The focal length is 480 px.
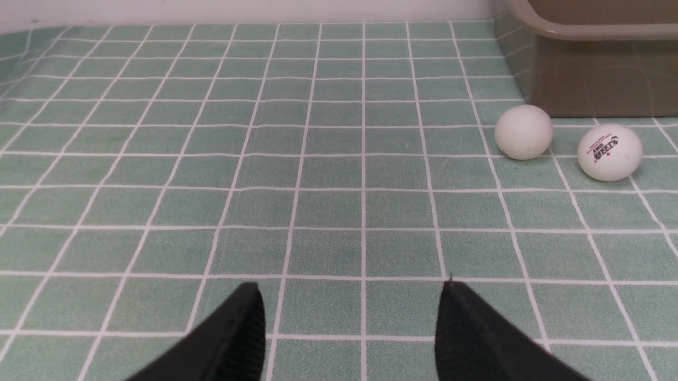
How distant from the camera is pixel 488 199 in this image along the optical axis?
342 millimetres

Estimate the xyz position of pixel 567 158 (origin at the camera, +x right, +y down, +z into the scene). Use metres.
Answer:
(0.175, -0.029, 0.372)

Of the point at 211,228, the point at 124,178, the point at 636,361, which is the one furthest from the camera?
the point at 124,178

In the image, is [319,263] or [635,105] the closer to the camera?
[319,263]

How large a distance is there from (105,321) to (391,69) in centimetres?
33.5

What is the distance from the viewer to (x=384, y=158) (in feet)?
1.23

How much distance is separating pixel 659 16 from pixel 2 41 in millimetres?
716

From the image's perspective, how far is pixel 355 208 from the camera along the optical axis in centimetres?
33.8

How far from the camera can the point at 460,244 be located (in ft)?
1.03

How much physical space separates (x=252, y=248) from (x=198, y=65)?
252mm

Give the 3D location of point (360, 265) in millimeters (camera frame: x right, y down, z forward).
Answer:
(12, 44, 302)

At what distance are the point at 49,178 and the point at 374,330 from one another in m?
0.27

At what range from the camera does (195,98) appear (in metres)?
0.44

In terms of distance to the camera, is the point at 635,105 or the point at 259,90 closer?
the point at 635,105

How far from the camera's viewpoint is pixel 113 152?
1.263 feet

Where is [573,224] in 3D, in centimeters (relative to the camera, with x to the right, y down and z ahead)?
(15.7, 1.9, 32.4)

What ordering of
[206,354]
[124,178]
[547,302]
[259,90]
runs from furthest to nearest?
[259,90] → [124,178] → [547,302] → [206,354]

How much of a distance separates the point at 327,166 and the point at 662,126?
28.1cm

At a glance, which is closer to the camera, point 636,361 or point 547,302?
point 636,361

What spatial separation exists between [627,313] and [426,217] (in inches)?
5.12

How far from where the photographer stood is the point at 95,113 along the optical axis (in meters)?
0.42

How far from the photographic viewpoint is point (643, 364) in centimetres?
25.3

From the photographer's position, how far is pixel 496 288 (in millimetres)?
289
